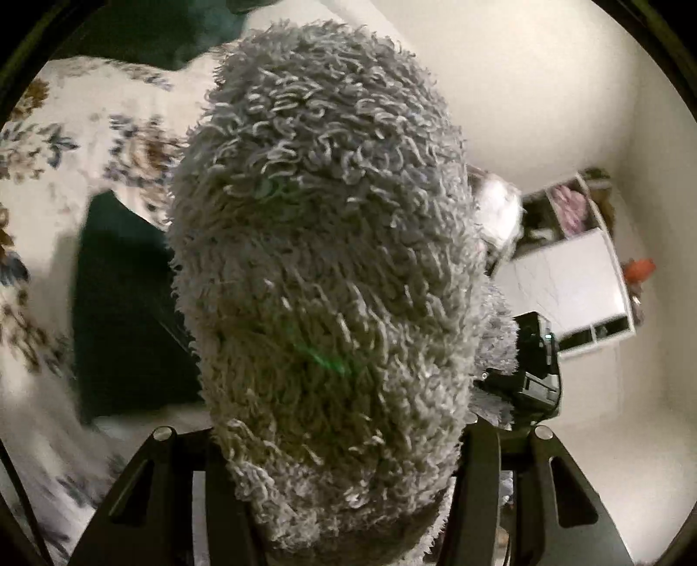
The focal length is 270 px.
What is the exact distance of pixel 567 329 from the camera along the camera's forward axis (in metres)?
1.786

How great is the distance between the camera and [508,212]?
4.545 ft

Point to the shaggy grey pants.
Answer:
[323, 261]

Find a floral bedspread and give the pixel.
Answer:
(48, 144)

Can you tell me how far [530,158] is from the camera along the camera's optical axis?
157.0 centimetres

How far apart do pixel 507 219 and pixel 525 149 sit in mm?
752

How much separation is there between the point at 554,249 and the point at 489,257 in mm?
1078

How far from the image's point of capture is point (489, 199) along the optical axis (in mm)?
1363

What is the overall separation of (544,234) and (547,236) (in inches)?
1.23

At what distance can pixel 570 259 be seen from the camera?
1.806 m

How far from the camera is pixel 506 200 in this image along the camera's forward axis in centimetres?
138.1

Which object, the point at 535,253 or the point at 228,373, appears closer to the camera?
the point at 228,373

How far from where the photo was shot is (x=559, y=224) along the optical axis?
1.867 meters

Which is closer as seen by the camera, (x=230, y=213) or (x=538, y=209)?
(x=230, y=213)

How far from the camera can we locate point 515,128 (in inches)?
50.26

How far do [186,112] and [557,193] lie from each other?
9.263ft

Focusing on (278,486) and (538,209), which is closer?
(278,486)

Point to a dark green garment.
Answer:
(122, 305)

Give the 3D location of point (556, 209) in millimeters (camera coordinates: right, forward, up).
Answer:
(1970, 1852, 817)

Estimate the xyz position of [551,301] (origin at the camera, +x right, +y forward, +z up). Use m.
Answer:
(1.805, 1.867, -0.048)
